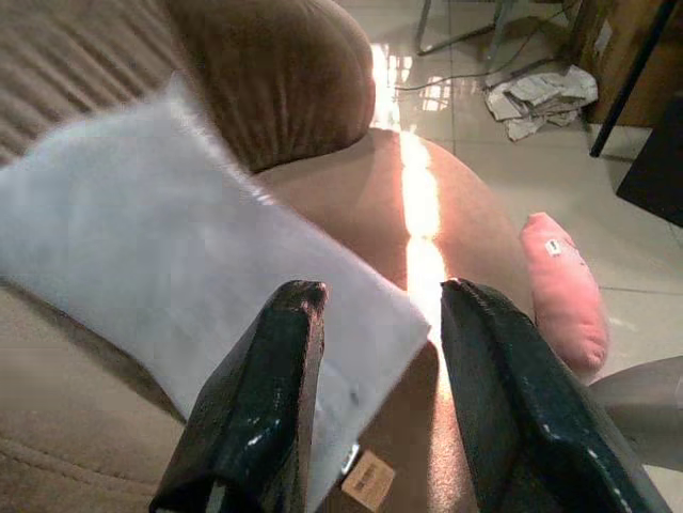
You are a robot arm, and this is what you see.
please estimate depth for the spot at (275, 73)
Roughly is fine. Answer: 0.67 m
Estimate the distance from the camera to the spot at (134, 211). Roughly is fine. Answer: 0.39 m
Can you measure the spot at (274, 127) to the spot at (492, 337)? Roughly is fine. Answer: 0.70 m
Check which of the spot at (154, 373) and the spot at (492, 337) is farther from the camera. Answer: the spot at (154, 373)
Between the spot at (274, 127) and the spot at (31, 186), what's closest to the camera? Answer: the spot at (31, 186)
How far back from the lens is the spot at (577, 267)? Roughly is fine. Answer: 0.66 m
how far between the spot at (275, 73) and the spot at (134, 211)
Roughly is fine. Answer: 0.38 m
